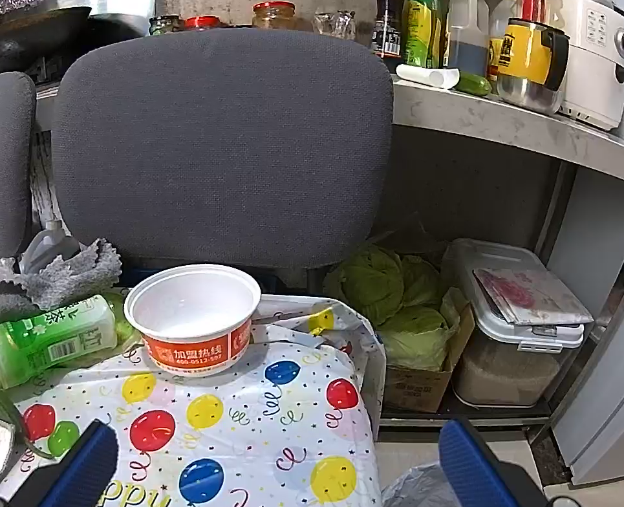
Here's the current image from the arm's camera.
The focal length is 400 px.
Input: Checking: how far is the surface at (497, 193) from the surface at (38, 68), in cm? A rough figure will do. Write numbers in words.
Output: One hundred nine centimetres.
Input: Which object lies further away from the lens, the surface at (416, 7) or the surface at (497, 193)?
Output: The surface at (497, 193).
Input: Tell me the distance from the viewpoint to the surface at (38, 68). [cm] A rough figure will do. Write numbers in words.
Output: Sixty-two centimetres.
Input: Relative to the camera, is the surface at (482, 60) nearer than the surface at (321, 314)? Answer yes or no.
Output: No.
Input: Distance of the surface at (535, 281) from the lens, in cm? A rough figure will do. Write numbers in words.
Output: Eighty centimetres.
Input: Estimate the distance from the camera to the surface at (530, 302). [cm] A rough figure will do. Write numbers in words.
Output: Seventy-two centimetres.
